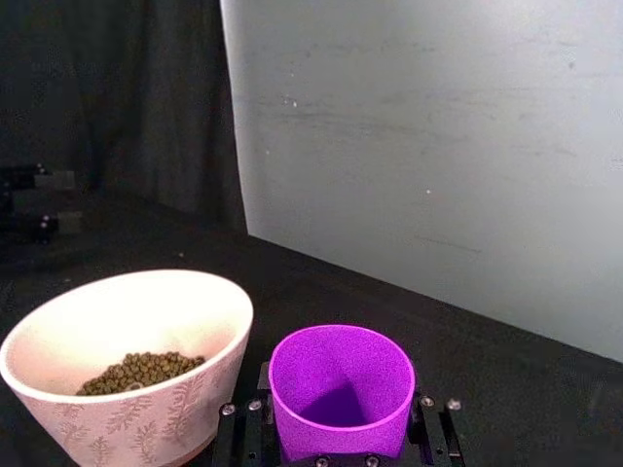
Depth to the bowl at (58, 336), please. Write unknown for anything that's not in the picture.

238 mm

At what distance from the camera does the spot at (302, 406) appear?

164 mm

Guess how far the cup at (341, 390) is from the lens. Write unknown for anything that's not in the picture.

167 mm

